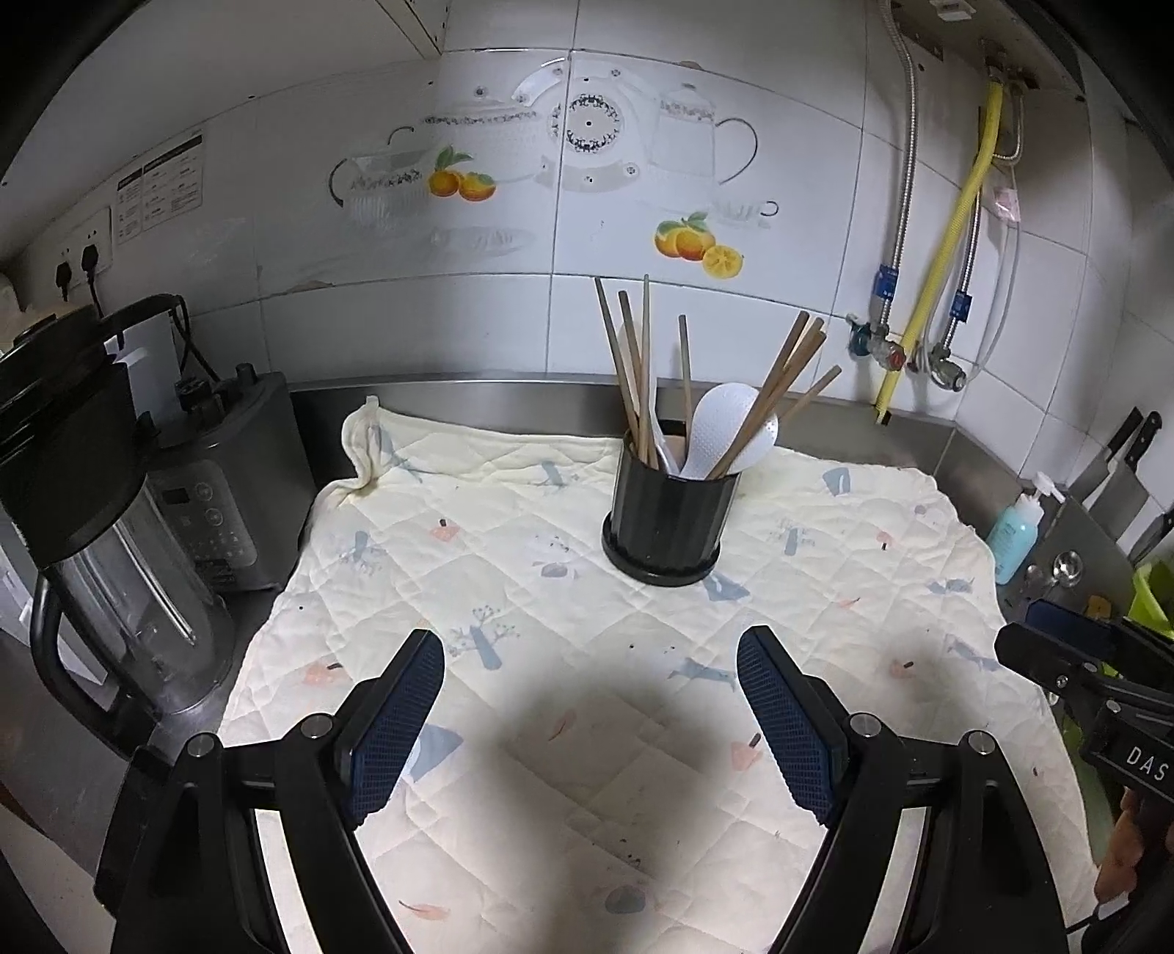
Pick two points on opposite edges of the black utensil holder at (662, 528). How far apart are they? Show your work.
Actual size ≈ 9.7 cm
Edge pixels: (612, 503), (722, 530)
Size in pixels = sqrt((722 - 612)^2 + (530 - 503)^2) = 113 px
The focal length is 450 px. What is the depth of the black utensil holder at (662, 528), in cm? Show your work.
Depth = focal length * actual size / size in pixels = 450 * 9.7 / 113 = 38.6 cm
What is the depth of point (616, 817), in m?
0.228
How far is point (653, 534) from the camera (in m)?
0.367
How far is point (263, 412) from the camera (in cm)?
30.3
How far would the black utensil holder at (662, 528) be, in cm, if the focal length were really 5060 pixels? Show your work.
Depth = focal length * actual size / size in pixels = 5060 * 9.7 / 113 = 434.4 cm
